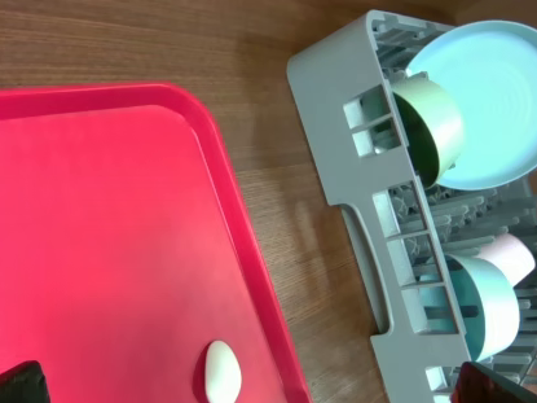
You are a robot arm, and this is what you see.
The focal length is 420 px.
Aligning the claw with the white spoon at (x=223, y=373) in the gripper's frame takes 2.4 cm to the left and 16.6 cm down.
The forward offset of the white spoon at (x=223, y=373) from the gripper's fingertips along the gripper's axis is 17.2 cm.
